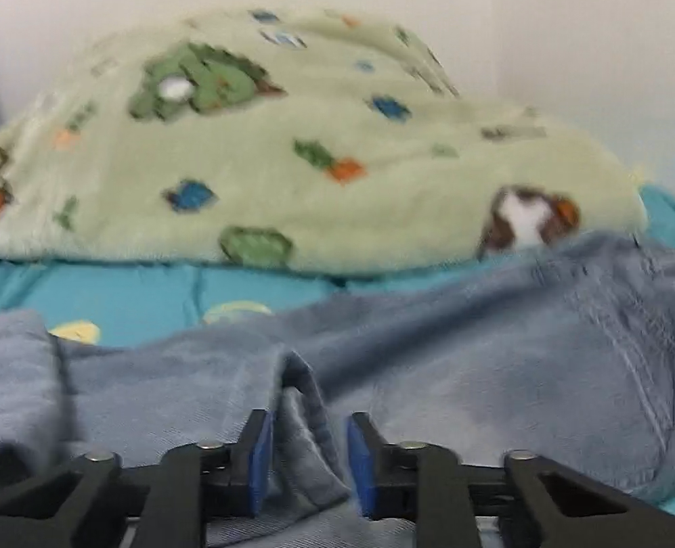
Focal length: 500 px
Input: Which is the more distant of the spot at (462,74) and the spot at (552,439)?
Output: the spot at (462,74)
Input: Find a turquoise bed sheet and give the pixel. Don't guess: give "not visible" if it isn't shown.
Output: (241,285)
